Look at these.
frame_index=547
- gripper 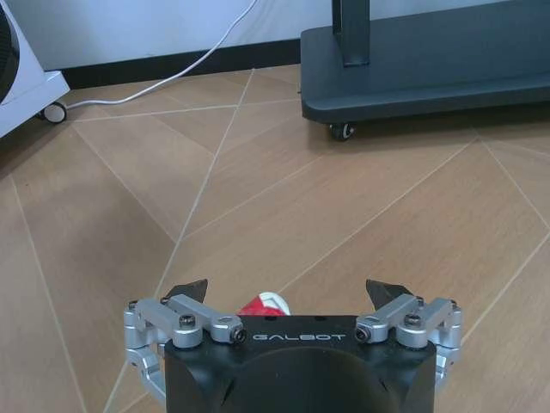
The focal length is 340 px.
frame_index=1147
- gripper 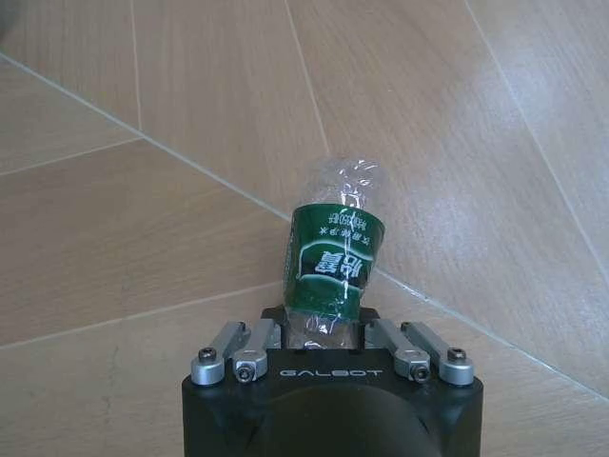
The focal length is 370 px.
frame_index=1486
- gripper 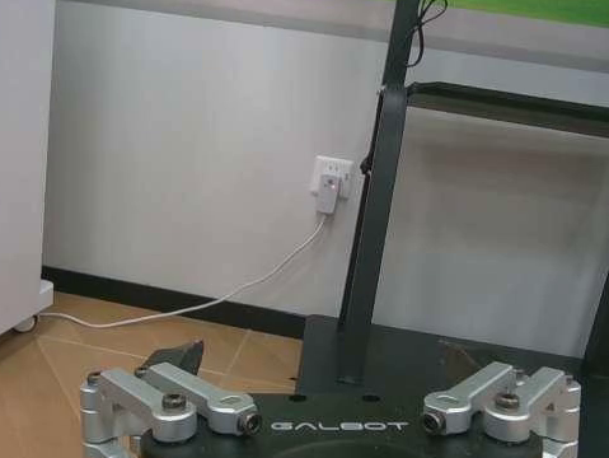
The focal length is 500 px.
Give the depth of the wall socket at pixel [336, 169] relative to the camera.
1117mm

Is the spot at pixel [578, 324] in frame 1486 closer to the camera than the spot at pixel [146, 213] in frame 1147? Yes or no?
No

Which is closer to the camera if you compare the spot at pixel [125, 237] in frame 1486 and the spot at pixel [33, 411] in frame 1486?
The spot at pixel [33, 411] in frame 1486

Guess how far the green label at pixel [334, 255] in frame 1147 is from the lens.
169mm

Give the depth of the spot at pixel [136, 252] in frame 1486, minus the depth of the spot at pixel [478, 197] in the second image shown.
958mm

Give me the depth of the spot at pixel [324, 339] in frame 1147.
174mm

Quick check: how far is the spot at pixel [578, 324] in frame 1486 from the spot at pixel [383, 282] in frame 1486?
449mm

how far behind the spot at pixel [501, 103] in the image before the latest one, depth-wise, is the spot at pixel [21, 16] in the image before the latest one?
90mm

